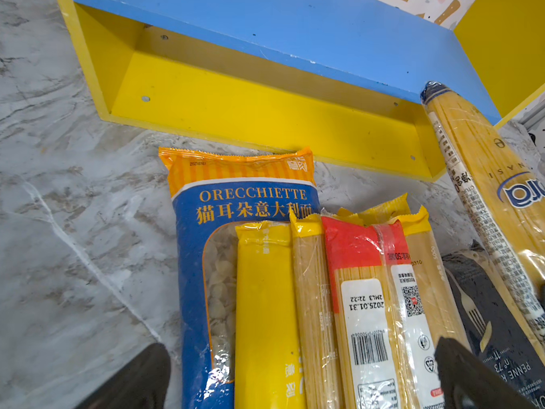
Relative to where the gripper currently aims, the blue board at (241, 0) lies 6 cm left and 14 cm up.
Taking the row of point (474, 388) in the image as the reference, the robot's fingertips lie above it.
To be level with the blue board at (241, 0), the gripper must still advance 29 cm.
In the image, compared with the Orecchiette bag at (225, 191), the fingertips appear lower.
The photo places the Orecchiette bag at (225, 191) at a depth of 27 cm.
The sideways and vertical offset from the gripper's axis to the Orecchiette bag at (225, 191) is 8 cm left and 2 cm down.
